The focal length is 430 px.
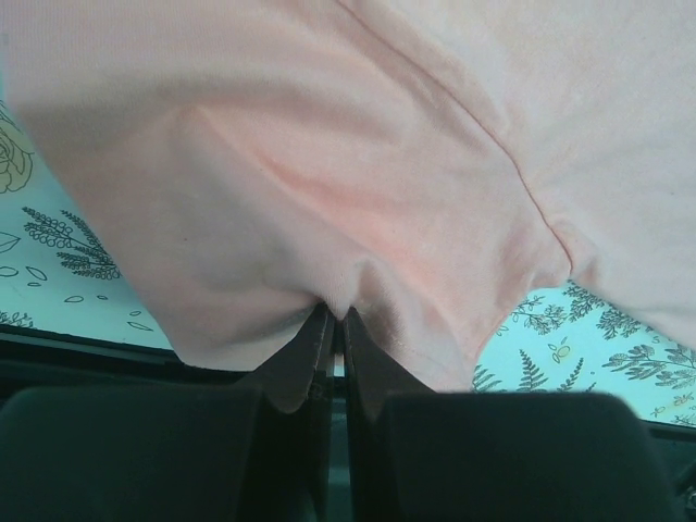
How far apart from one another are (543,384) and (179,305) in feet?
0.641

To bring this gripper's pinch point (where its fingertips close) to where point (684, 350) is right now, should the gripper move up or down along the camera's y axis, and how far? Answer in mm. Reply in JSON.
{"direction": "down", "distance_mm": 33}

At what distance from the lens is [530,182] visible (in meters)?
0.163

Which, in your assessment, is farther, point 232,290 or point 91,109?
point 232,290

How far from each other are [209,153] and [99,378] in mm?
104

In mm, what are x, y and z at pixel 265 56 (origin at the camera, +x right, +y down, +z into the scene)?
(-21, -59, 119)

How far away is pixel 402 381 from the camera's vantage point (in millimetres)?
84

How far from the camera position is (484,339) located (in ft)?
0.660

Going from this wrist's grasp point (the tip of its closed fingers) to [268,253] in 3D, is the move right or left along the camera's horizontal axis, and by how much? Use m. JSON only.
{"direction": "left", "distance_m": 0.022}

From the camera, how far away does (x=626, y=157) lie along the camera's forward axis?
168mm

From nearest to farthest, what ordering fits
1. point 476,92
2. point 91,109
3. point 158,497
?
point 158,497 < point 91,109 < point 476,92

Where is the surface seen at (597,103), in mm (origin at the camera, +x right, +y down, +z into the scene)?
(94, -58, 153)

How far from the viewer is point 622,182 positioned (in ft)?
0.570

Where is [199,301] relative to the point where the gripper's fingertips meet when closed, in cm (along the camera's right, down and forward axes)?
(-4.8, -0.5, 0.1)

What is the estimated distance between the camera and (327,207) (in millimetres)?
150

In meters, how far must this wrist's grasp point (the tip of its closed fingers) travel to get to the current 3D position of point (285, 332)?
0.019

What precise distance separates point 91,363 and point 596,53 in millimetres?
214

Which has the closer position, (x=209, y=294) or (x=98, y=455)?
(x=98, y=455)

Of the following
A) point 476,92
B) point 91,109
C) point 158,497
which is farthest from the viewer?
point 476,92

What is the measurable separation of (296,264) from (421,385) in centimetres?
6.8

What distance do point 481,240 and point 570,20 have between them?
0.265 feet

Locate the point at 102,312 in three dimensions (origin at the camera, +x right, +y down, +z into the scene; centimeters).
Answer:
(-8.5, 1.7, 15.3)

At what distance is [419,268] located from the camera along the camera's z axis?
17.4 centimetres

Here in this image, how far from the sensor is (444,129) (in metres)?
0.145

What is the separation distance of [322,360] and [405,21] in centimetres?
9.9

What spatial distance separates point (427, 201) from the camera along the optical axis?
0.526 ft

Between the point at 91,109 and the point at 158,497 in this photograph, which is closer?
the point at 158,497
